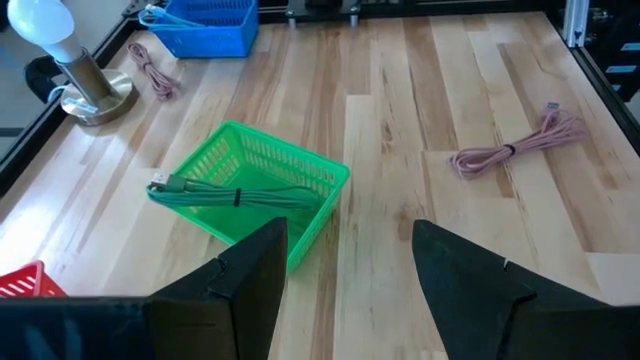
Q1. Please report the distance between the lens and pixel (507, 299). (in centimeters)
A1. 6.0 cm.

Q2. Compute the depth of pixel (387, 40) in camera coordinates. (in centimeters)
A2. 51.9 cm.

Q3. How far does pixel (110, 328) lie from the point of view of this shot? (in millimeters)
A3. 35 mm.

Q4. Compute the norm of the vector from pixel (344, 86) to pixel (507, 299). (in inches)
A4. 16.9 in.

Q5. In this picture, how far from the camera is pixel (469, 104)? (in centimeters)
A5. 41.5 cm.

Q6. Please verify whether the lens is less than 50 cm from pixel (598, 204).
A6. Yes.

